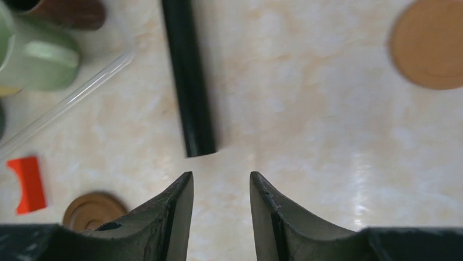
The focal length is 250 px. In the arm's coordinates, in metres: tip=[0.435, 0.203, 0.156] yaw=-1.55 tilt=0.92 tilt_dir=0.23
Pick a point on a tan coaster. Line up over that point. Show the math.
Tan coaster: pixel (432, 39)
Where the gripper would land: (256, 163)
Gap right in the picture ≈ 0.167 m
Gap up in the picture ≈ 0.119 m
Picture right, in the arm's axes = (cos(yaw), sin(yaw)) = (cos(-1.55), sin(-1.55)) = (0.021, -1.000)
Picture up, in the arm's axes = (-sin(yaw), cos(yaw)) = (1.000, 0.021)
Move = gap right · picture right + gap up · picture up = 0.167 · (0.021, -1.000) + 0.119 · (1.000, 0.021) = (0.123, -0.165) m
Target = tip + move = (0.435, 0.203) + (0.123, -0.165) = (0.558, 0.038) m
Distance to move = √(0.123² + (-0.165)²) = 0.206 m
Already lined up (within 0.02 m)? 0.206 ≥ 0.02, so no
